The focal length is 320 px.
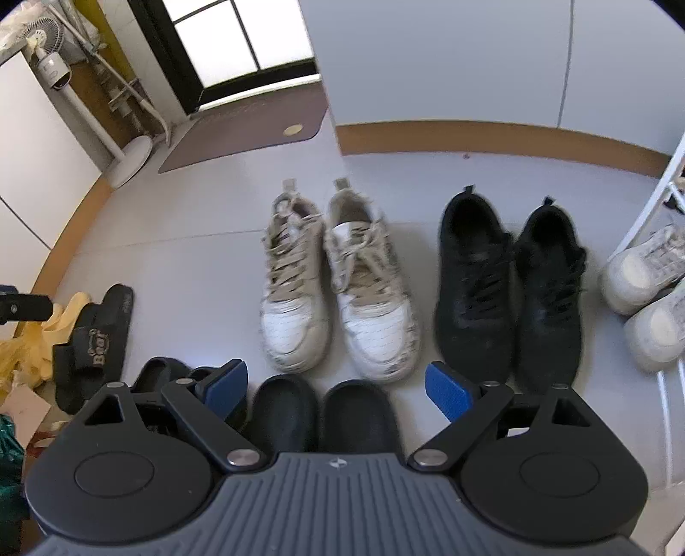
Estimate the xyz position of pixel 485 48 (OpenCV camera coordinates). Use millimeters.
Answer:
(255, -422, 396)

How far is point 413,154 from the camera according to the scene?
25.68 inches

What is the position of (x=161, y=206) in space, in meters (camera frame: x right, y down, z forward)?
(-0.504, -0.234, 0.782)

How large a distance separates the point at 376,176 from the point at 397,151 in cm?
9.3

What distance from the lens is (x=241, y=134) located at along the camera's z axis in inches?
34.78

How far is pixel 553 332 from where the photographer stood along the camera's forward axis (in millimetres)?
325

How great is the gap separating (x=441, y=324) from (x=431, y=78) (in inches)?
17.46

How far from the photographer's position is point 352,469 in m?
0.06

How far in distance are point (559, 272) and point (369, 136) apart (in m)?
0.48

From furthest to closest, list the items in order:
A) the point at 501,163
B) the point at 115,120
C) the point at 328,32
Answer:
1. the point at 115,120
2. the point at 501,163
3. the point at 328,32

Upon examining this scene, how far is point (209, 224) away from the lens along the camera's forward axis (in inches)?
26.39

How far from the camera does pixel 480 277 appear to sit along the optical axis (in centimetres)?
35.3

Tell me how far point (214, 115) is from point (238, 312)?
0.94m

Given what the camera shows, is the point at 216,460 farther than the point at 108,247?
No

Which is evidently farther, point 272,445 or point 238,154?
point 238,154

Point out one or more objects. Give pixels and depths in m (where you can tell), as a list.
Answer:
- white rack (642, 223)
- black slippers (357, 419): 0.367 m

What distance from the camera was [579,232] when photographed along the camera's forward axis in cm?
46.2

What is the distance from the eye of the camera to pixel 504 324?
0.35 metres
